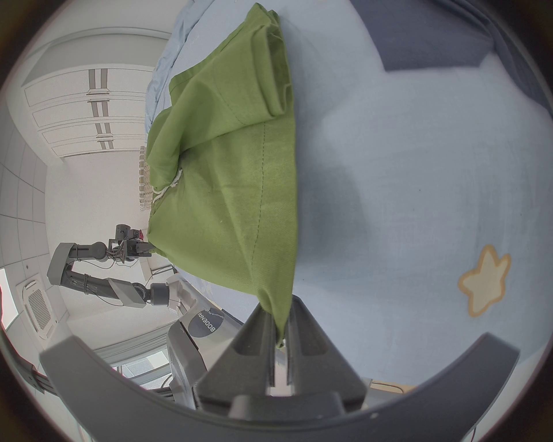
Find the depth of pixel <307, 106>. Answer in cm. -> Around 7.9 cm.
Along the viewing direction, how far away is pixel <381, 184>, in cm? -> The camera is 6.3 cm from pixel <381, 184>.
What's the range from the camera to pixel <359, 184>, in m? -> About 0.070 m.
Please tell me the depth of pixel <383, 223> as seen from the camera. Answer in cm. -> Looks like 6.5 cm.
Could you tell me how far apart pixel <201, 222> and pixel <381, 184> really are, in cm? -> 17.0 cm or so.
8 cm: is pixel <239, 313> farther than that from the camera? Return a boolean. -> true
